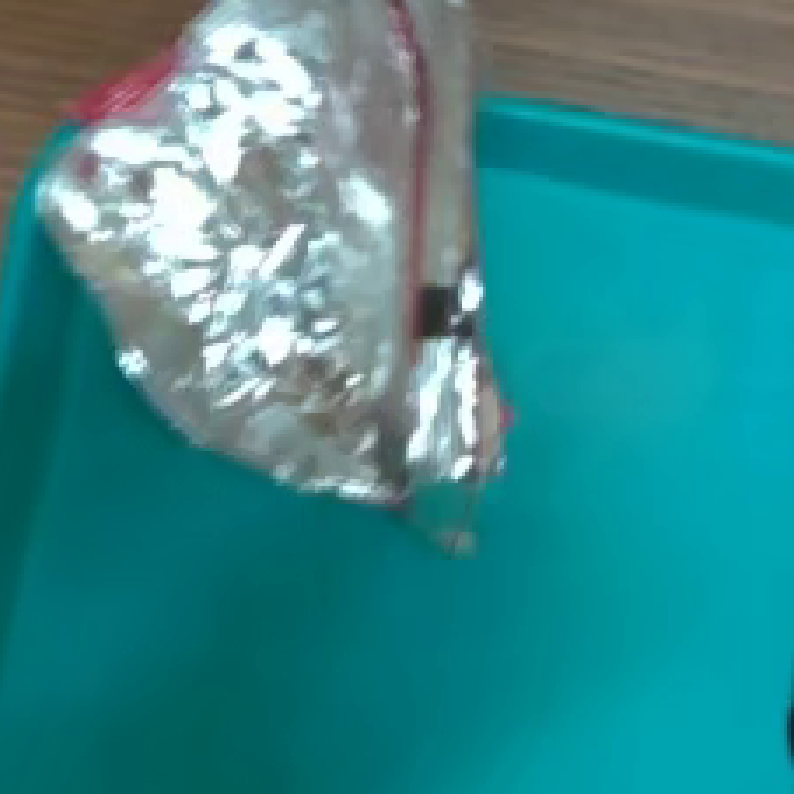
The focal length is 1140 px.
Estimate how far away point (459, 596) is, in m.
0.255
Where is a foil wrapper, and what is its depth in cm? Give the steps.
Location: (260, 187)
Edges: (88, 280), (478, 247)
Span in pixels = √((478 − 88)² + (280 − 247)²) = 391 px
Actual span ≈ 7.8 cm
Depth = focal length × actual span ÷ span in pixels = 1140 × 7.8 ÷ 391 = 22.7 cm
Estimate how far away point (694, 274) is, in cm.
25.9
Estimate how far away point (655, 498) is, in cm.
25.5
